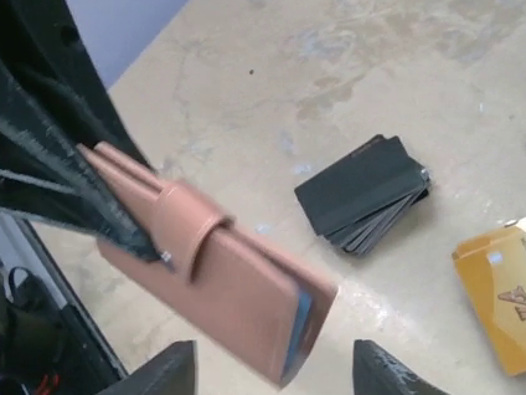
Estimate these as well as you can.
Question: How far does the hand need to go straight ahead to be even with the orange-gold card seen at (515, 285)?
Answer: approx. 0.144 m

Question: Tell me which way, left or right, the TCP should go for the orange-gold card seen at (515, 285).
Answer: right

